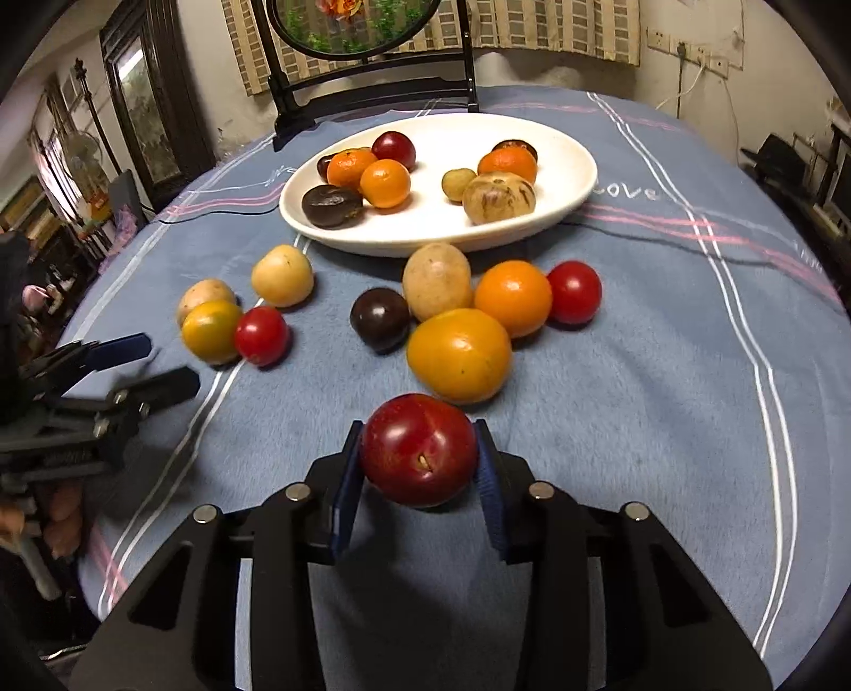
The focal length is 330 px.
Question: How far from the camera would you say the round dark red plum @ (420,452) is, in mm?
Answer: 93mm

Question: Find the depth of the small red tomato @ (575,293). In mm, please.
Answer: 136mm

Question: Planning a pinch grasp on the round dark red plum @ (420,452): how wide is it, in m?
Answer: 0.038m

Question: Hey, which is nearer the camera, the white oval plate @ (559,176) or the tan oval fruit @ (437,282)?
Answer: the tan oval fruit

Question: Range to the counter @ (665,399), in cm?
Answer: 11.8cm

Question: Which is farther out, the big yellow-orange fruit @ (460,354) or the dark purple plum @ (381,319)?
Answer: the dark purple plum

